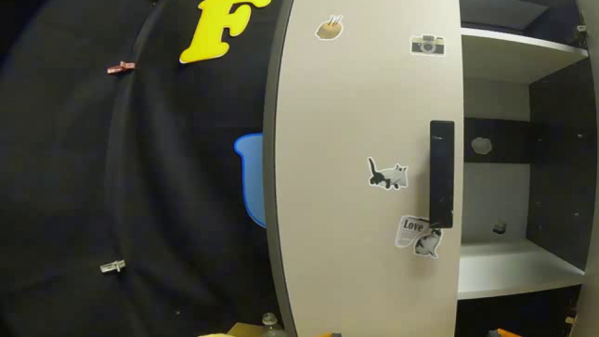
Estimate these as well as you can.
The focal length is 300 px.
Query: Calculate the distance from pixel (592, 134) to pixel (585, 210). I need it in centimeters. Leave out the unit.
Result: 15
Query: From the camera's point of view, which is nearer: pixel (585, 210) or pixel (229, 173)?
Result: pixel (585, 210)
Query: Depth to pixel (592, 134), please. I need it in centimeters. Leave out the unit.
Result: 29
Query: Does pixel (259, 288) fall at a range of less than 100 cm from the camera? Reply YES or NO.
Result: YES
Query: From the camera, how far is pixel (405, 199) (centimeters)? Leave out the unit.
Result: 36
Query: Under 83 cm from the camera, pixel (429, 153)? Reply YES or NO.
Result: YES
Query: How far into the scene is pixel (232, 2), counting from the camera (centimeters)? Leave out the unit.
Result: 85
